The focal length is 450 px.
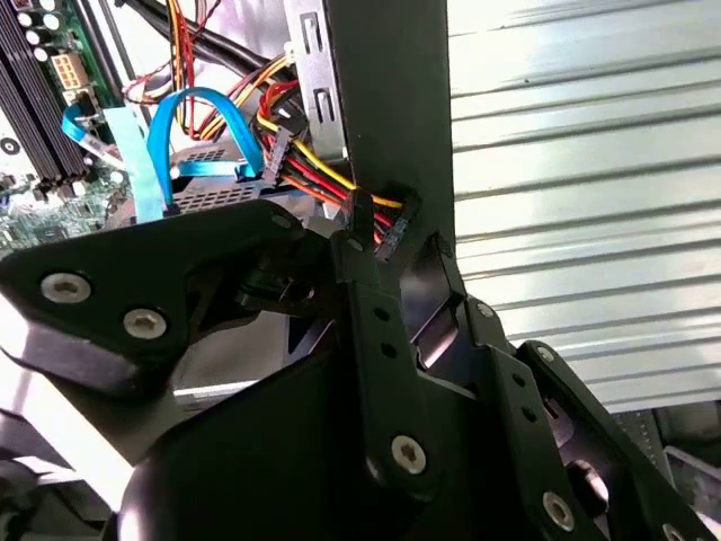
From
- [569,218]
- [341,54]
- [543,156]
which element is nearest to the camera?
[341,54]

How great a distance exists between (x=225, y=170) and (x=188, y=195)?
0.086 ft

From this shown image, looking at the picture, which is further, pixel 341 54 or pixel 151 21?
pixel 151 21

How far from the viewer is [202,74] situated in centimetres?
28.9

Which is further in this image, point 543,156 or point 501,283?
point 501,283

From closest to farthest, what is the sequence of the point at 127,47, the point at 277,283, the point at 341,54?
the point at 277,283 < the point at 341,54 < the point at 127,47

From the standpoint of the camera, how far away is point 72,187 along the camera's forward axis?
0.31 metres

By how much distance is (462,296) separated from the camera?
0.13 meters

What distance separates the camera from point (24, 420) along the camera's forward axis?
2.79 inches

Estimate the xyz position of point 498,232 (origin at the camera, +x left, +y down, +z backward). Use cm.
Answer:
(-11.8, -3.0, -37.7)

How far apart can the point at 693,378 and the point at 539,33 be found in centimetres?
41.4

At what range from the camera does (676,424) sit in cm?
67.4

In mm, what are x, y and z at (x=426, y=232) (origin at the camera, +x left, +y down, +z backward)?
(-26, -14, -174)

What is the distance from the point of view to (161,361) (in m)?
0.07

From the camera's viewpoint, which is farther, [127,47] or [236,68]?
[127,47]

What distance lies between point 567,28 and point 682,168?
154 mm

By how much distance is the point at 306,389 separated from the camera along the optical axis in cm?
7.7

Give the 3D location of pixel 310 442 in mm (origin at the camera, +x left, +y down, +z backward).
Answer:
(8, 27, -69)

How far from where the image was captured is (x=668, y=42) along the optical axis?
29.9cm

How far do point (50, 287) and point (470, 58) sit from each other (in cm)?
30.1

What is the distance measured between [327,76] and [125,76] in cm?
21.2

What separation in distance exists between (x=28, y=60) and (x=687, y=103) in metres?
0.45

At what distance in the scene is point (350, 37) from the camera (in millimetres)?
137
